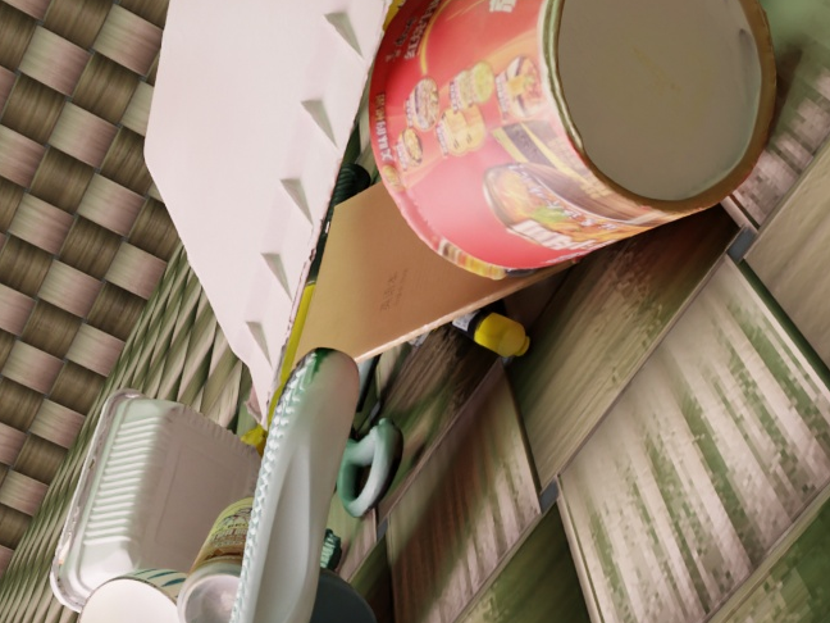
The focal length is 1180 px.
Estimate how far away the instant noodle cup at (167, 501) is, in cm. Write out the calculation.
Edges: (150, 398), (79, 612)
Actual size ≈ 16.1 cm
Size in pixels = √((150 - 79)² + (612 - 398)²) = 225 px
Distance = focal length · actual size / size in pixels = 1180 · 16.1 / 225 = 84.4 cm
